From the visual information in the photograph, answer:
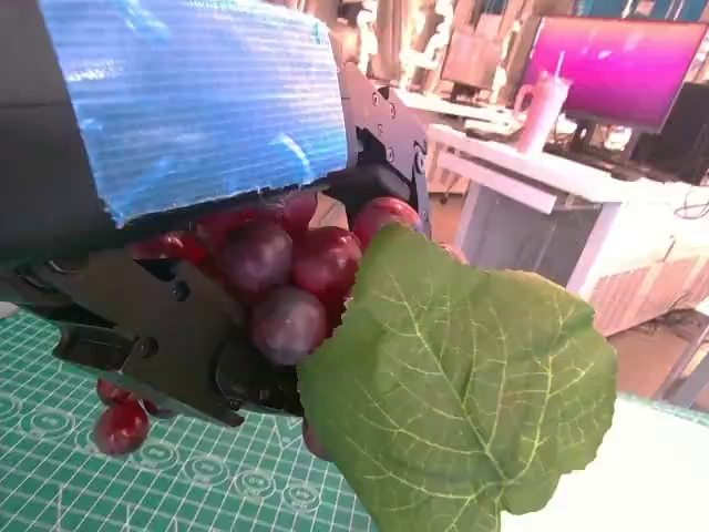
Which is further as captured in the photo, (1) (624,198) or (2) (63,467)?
(1) (624,198)

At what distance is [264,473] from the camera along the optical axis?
0.796 ft

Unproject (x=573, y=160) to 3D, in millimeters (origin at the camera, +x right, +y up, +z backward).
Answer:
(766, 378, -1502)

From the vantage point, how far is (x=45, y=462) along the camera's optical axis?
222 mm

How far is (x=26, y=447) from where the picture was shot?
0.227m

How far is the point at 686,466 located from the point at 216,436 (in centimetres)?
30.4

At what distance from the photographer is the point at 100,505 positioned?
20.8cm

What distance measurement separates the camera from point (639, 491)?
281mm

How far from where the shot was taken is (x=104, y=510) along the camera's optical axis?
20.6 centimetres

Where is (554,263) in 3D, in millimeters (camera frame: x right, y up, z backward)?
(708, 20, -1521)

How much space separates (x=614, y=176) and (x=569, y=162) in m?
0.167

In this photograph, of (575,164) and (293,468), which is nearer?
(293,468)

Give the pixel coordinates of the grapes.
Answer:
(285,266)

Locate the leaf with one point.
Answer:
[460,382]

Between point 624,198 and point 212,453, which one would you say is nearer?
point 212,453

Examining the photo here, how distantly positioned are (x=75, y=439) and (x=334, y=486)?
0.145m

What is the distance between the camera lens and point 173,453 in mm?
241

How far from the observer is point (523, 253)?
5.256ft
